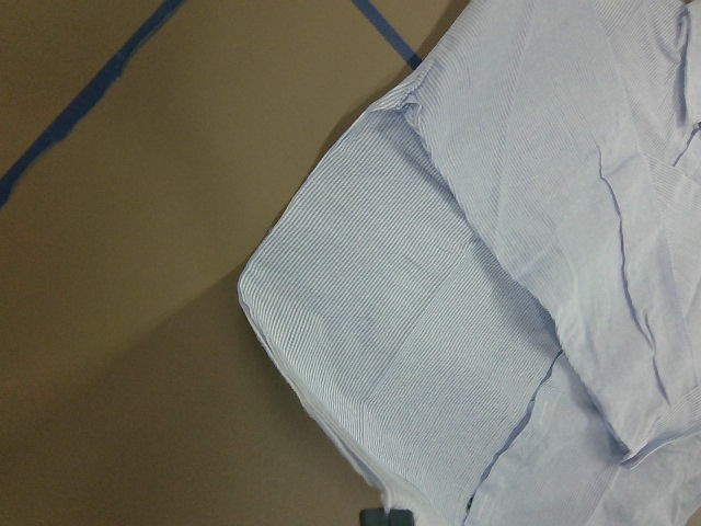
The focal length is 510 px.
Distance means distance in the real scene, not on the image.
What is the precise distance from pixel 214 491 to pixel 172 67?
0.884 ft

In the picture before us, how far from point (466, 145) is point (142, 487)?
32.3cm

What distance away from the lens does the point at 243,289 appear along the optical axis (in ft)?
1.091

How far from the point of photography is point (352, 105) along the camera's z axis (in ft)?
1.150

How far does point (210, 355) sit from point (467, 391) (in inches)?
8.04

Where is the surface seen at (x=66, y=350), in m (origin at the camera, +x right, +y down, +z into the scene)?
(-0.166, 0.049, 0.296)

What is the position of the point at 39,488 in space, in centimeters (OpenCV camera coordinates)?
(-18.2, 13.0, 29.6)

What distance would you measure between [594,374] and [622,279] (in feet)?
0.291

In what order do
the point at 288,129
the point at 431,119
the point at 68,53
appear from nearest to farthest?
the point at 68,53 → the point at 288,129 → the point at 431,119

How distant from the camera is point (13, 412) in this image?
288 mm

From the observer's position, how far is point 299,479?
0.358 metres

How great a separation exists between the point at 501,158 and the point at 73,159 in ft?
0.976

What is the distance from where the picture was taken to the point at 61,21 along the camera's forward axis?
28.1 centimetres

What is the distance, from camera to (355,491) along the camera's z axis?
375 mm

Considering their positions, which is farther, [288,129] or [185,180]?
[288,129]

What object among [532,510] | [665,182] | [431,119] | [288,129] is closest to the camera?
[288,129]

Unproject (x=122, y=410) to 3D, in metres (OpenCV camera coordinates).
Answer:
(-0.139, 0.088, 0.310)

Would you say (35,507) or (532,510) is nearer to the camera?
(35,507)

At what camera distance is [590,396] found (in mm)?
451

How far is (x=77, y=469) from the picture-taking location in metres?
0.303

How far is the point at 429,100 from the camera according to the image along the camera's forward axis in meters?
0.366

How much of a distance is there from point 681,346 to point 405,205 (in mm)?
334

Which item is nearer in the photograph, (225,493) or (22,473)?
(22,473)
